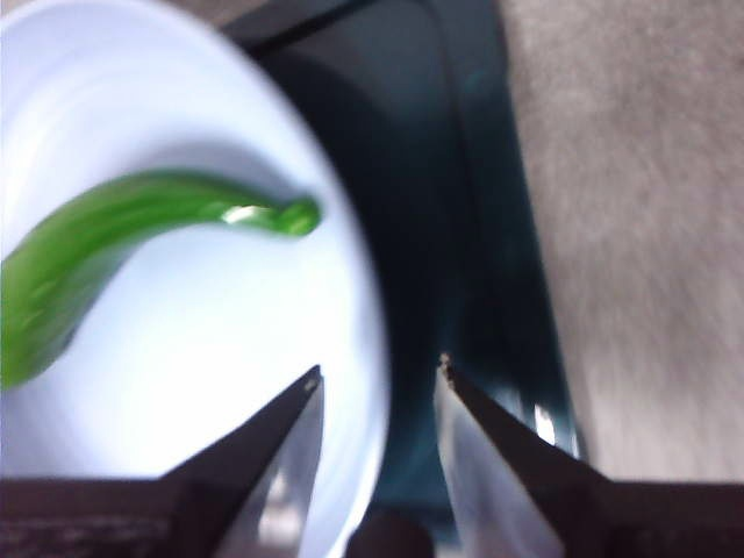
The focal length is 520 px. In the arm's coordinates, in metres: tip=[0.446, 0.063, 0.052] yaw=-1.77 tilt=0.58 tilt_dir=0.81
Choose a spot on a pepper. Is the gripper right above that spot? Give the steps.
Pepper: pixel (68, 258)
Spot straight below the gripper: (435, 374)
Gap right in the picture ≈ -0.111 m
Gap up in the picture ≈ 0.031 m
Picture right, in the arm's axes = (cos(yaw), sin(yaw)) = (cos(-1.77), sin(-1.77)) = (-0.198, -0.980)
Picture up, in the arm's axes = (-sin(yaw), cos(yaw)) = (0.980, -0.198)
Move = gap right × picture right + gap up × picture up = -0.111 × (-0.198, -0.980) + 0.031 × (0.980, -0.198) = (0.052, 0.103) m
New position = tip + move = (0.446, 0.063) + (0.052, 0.103) = (0.498, 0.166) m
Length of the move = √(0.052² + 0.103²) = 0.115 m
Lined up (within 0.02 m)? 0.115 ≥ 0.02, so no
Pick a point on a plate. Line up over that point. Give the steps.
Plate: pixel (215, 316)
Spot straight below the gripper: (435, 374)
Gap right in the picture ≈ -0.080 m
Gap up in the picture ≈ 0.010 m
Picture right, in the arm's axes = (cos(yaw), sin(yaw)) = (cos(-1.77), sin(-1.77)) = (-0.198, -0.980)
Picture up, in the arm's axes = (-sin(yaw), cos(yaw)) = (0.980, -0.198)
Move = gap right × picture right + gap up × picture up = -0.080 × (-0.198, -0.980) + 0.010 × (0.980, -0.198) = (0.026, 0.076) m
New position = tip + move = (0.446, 0.063) + (0.026, 0.076) = (0.472, 0.139) m
Length of the move = √(0.026² + 0.076²) = 0.080 m
Already lined up (within 0.02 m)? 0.080 ≥ 0.02, so no
